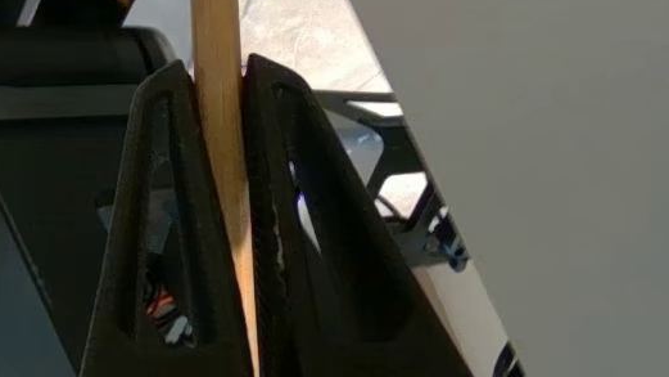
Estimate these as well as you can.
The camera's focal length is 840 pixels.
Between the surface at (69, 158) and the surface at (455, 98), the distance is 28.6 centimetres.
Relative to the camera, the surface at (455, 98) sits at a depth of 18.3 centimetres.
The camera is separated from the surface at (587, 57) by 16.7 centimetres.
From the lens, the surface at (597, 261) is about 16.3 centimetres away.
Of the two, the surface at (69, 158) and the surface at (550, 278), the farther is the surface at (69, 158).
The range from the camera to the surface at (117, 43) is 54.0 centimetres.
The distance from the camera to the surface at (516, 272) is 17.2 centimetres.
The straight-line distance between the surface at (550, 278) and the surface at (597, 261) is 0.9 centimetres.
